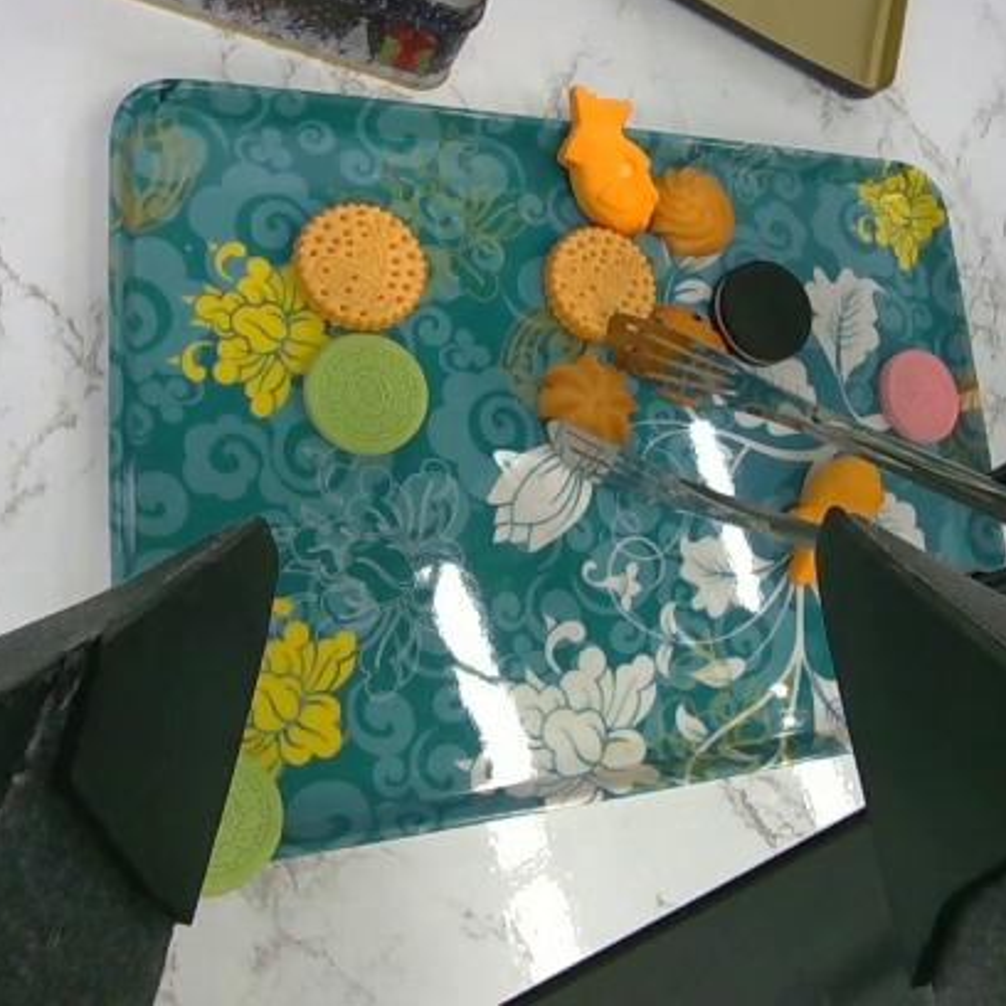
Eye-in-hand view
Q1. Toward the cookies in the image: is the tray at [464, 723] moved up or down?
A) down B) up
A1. B

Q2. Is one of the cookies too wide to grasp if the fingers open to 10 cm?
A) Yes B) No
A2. B

